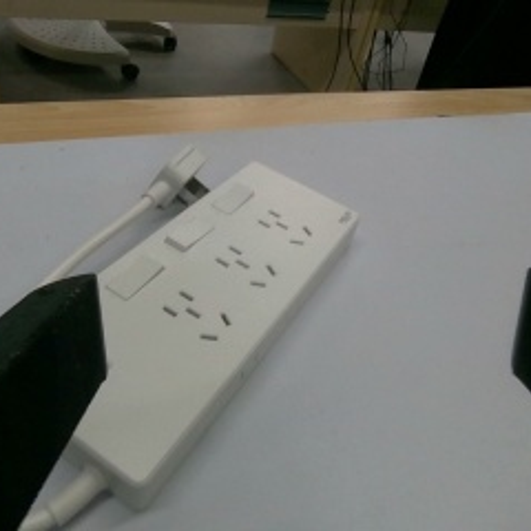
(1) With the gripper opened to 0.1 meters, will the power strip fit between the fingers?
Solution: Yep
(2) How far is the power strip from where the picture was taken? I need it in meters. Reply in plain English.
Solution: The power strip is at a depth of 0.244 meters.
